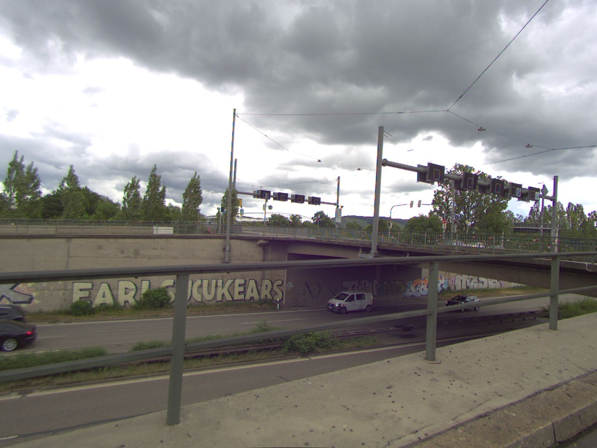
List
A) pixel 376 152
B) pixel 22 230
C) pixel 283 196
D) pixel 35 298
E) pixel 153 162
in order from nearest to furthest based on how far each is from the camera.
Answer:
pixel 376 152
pixel 35 298
pixel 22 230
pixel 153 162
pixel 283 196

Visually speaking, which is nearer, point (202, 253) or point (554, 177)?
point (202, 253)

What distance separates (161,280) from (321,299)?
17.1 m

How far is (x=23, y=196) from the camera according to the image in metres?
35.6

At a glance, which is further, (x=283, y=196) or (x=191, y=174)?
(x=283, y=196)

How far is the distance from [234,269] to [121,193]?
1661 centimetres

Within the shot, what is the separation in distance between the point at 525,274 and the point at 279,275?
78.9ft

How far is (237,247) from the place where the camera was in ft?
118

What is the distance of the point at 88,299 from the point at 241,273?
43.5ft

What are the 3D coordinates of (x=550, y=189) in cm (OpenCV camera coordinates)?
(2622, -340, 3877)

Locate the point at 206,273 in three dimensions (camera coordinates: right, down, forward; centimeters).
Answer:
(-866, 449, 3414)

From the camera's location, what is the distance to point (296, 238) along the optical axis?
35308 mm

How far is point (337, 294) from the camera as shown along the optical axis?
42.1 meters

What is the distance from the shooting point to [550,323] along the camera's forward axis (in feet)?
111

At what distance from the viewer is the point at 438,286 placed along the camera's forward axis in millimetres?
53182

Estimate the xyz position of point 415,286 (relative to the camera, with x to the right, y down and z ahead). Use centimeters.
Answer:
(1574, 803, 4968)

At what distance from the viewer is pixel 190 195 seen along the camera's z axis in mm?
43929

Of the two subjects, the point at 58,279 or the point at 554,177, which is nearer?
the point at 58,279

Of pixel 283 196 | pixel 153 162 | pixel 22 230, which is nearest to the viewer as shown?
pixel 22 230

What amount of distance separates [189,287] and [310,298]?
13316 mm

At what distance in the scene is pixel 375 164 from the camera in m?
25.2

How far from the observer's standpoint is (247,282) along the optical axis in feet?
120

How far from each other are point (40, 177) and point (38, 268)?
62.3ft
